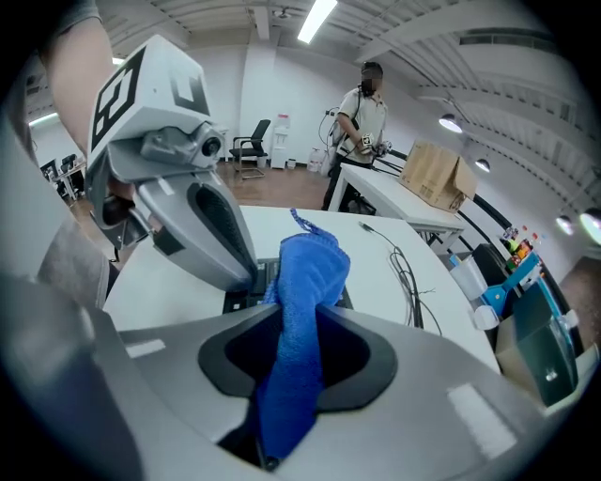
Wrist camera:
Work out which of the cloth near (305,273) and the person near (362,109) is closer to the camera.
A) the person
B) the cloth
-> B
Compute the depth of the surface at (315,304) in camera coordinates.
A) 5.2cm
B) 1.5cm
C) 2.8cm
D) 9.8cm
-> D
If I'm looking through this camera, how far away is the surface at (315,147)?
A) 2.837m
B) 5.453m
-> A
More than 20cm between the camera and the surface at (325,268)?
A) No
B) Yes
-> A
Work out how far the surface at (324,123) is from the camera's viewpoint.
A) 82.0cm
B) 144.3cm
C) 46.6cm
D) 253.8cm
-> D
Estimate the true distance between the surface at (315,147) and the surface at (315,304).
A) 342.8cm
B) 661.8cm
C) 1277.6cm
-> A
